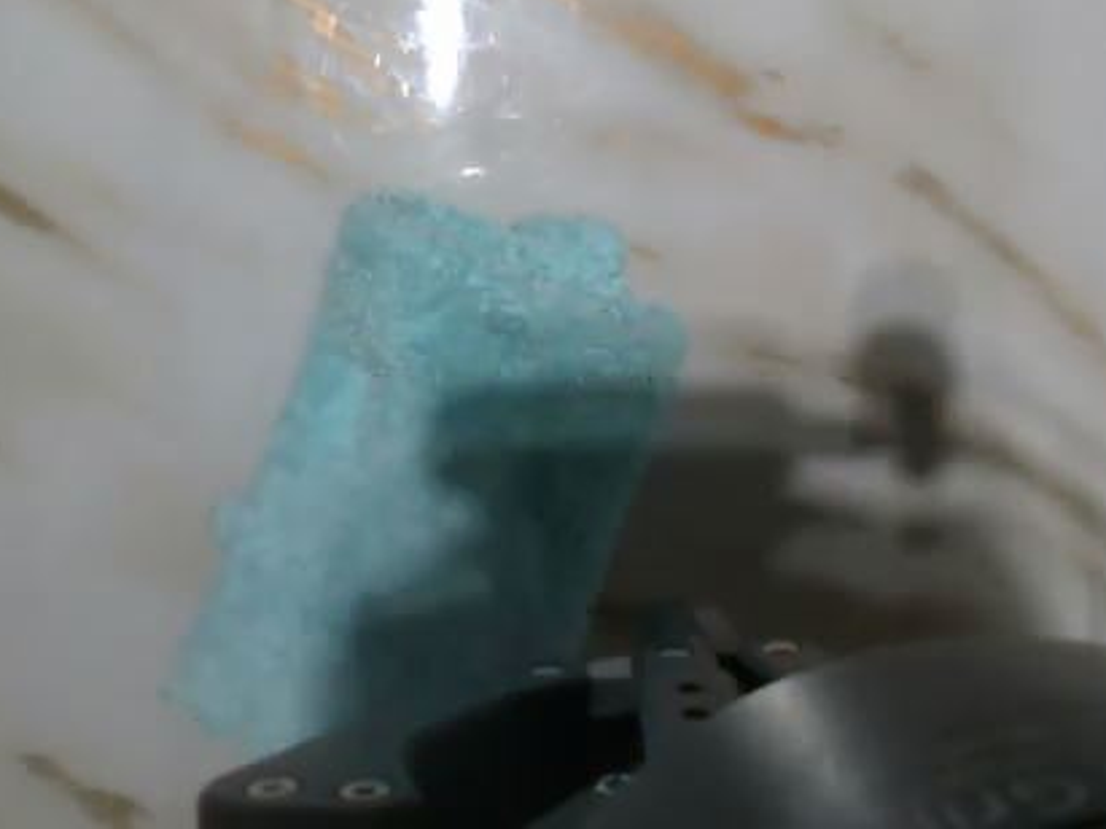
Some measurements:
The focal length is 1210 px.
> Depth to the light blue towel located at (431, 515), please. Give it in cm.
34 centimetres
